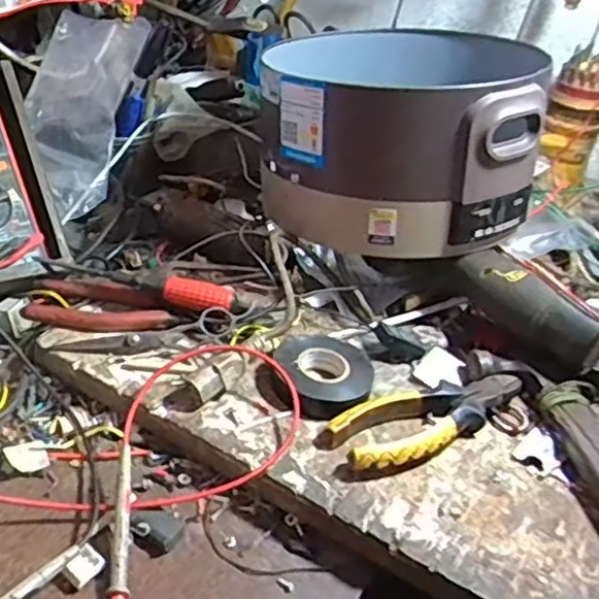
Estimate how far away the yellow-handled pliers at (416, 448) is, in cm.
50.0
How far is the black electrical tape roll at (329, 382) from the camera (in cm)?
52.5
